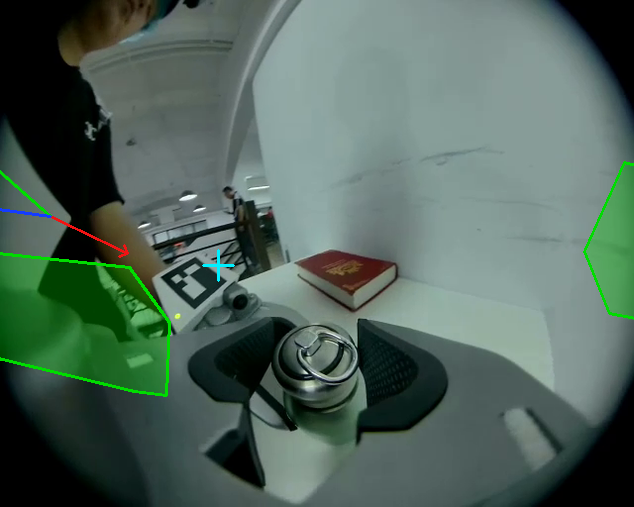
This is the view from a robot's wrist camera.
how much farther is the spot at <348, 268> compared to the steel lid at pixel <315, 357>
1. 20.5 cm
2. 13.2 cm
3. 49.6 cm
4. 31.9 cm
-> 4
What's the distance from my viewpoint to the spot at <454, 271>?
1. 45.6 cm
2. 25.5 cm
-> 2
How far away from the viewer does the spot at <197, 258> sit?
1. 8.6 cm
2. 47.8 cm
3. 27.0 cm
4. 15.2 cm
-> 4
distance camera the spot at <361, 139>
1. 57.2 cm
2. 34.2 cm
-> 2
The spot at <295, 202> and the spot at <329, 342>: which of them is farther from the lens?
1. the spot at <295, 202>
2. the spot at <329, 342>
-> 1
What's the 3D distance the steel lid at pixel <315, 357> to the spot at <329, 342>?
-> 1.4 cm
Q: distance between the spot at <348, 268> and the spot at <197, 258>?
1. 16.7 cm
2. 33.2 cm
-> 2
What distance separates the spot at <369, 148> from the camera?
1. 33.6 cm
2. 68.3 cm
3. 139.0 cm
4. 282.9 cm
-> 1
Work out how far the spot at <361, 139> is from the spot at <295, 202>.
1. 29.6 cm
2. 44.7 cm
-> 2
